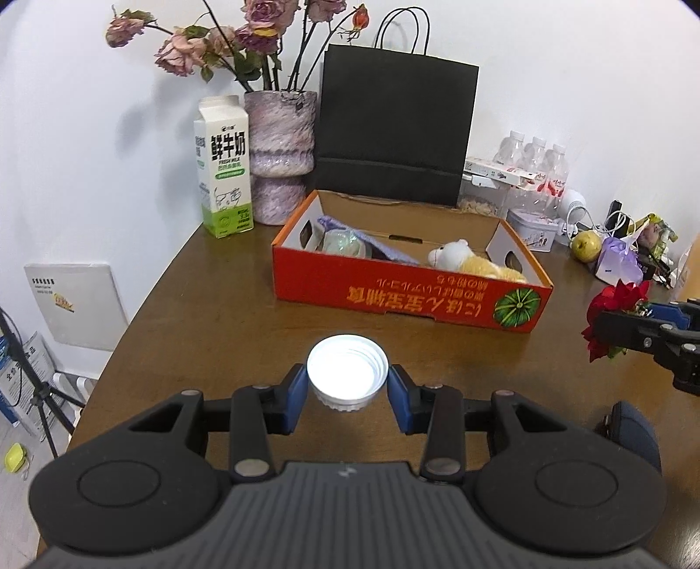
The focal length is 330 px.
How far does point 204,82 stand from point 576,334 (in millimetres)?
769

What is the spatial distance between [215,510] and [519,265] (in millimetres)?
462

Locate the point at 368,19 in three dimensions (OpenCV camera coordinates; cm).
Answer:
(2.5, -34.2, 30.5)

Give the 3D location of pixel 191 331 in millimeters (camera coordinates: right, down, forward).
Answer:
(-169, 42, 323)

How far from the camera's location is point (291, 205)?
1.814 ft

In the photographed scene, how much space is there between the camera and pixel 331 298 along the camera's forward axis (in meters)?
0.368

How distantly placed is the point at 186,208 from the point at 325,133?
363 millimetres

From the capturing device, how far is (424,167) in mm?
517

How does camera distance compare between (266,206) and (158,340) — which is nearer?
(158,340)

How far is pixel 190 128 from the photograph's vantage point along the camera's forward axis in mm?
547

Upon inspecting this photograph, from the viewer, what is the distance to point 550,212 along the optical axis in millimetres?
633

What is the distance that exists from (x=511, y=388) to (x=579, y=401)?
89 millimetres

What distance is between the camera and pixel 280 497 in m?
0.050

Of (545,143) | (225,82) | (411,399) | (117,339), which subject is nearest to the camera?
(411,399)

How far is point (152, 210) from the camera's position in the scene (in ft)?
2.083

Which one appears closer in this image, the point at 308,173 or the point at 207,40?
the point at 207,40

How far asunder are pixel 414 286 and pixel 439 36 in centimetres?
51.4

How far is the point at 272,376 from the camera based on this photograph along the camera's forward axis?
285mm

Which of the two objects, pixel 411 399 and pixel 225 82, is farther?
pixel 225 82

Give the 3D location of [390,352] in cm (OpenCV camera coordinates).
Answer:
(4.2, 6.1, 32.4)

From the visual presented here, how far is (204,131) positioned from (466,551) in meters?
0.524

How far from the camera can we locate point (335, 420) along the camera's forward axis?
0.252 m

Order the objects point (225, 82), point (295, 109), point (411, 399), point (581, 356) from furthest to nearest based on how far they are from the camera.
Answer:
1. point (225, 82)
2. point (295, 109)
3. point (581, 356)
4. point (411, 399)
